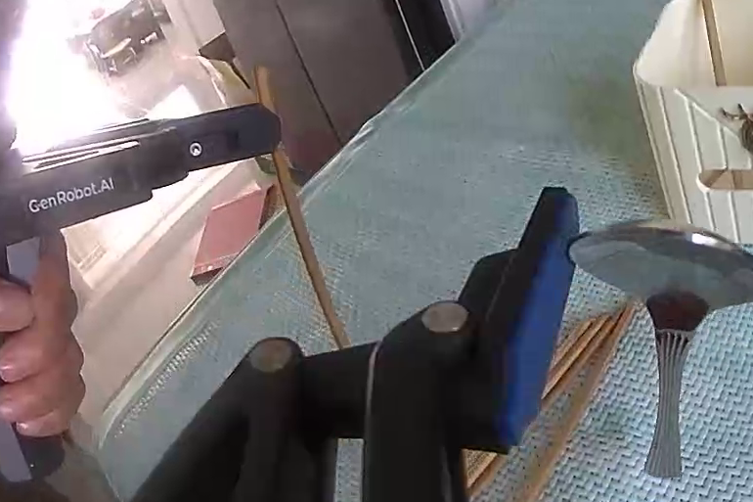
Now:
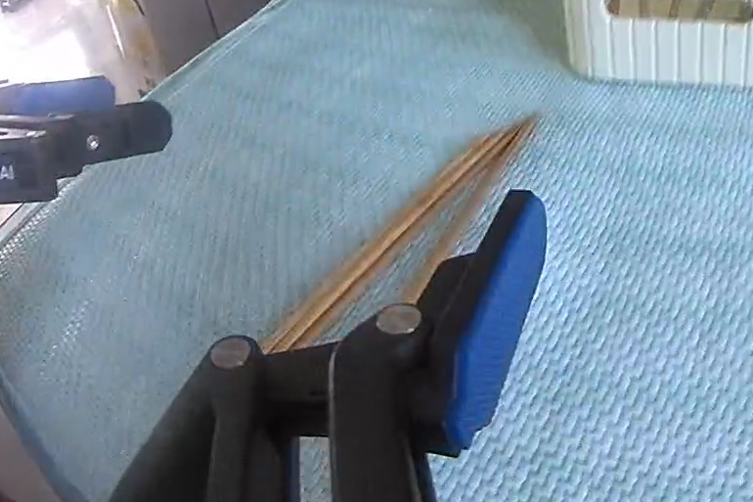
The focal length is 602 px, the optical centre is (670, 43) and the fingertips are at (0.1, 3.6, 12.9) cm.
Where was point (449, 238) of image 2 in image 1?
[557, 442]
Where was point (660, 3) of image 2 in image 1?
out of view
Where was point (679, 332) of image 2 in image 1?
out of view
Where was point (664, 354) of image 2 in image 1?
out of view
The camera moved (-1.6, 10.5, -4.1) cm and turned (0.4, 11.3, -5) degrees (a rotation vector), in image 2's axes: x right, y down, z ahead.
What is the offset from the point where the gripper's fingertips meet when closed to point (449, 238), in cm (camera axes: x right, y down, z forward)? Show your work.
In image 1: (557, 442)
Lens distortion: too large to triangulate
Depth ~ 28.2 cm
Right of the camera ~ -11.3 cm
Down from the camera ~ 10.0 cm
Offset = (right, down, depth) - fingertips = (-11.3, 10.0, 28.2) - (0.1, 3.6, 12.9) = (-11.4, 6.4, 15.3) cm
If I closed now, would that point be between the fingertips? no
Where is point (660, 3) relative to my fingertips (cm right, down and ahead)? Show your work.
In image 1: out of view, so can't triangulate
Depth ~ 38.2 cm
Right of the camera = (x - centre x) * depth / focal length = (660 - 670) * 38.2 / 602 = -0.6 cm
Down from the camera = (y - centre y) * depth / focal length = (3 - 43) * 38.2 / 602 = -2.5 cm
Offset = (right, down, depth) - fingertips = (-0.6, -2.5, 38.2) - (0.1, 3.6, 12.9) = (-0.7, -6.1, 25.3) cm
If I closed now, would that point be between the fingertips? no
